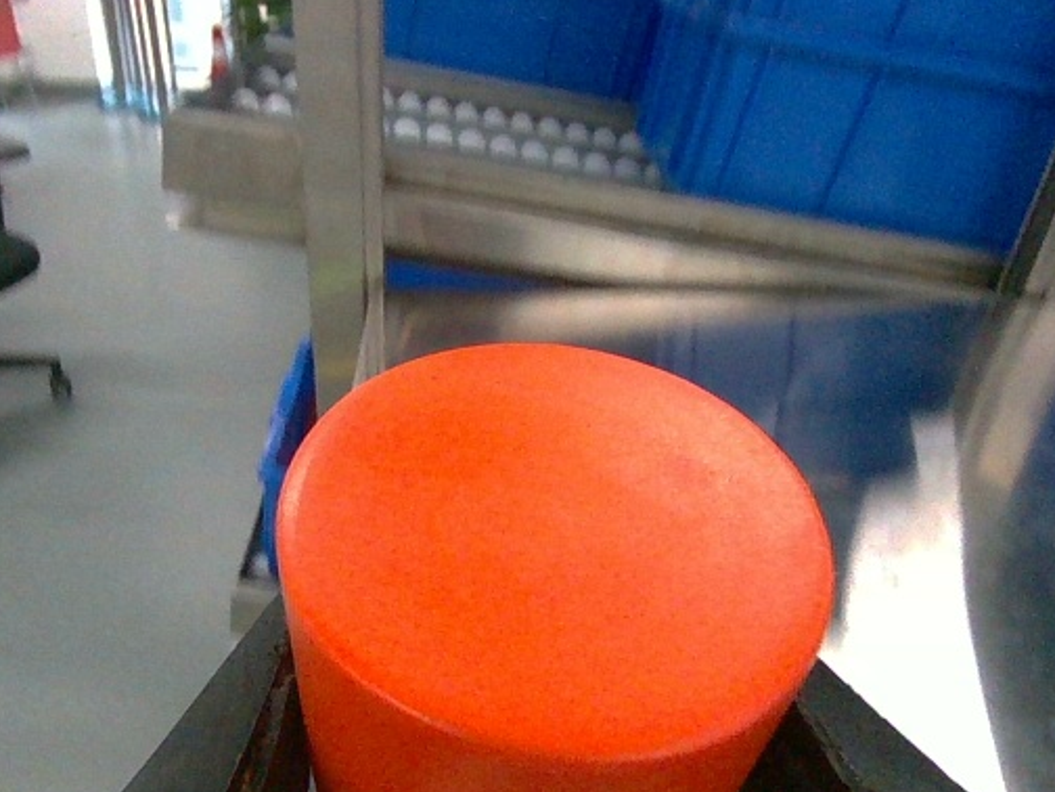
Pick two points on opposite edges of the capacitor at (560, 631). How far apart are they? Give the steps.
Actual size ~ 4.2 cm
Endpoints: (289, 631), (825, 631)
Size in the image = 825 - 289 = 536 px
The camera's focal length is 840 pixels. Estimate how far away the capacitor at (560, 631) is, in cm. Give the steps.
Depth = focal length * actual size / size in the image = 840 * 4.2 / 536 = 6.6 cm
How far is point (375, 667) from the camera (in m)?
0.061
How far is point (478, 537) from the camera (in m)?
0.066
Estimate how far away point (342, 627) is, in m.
0.063
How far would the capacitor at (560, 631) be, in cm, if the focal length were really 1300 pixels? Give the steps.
Depth = focal length * actual size / size in the image = 1300 * 4.2 / 536 = 10.2 cm
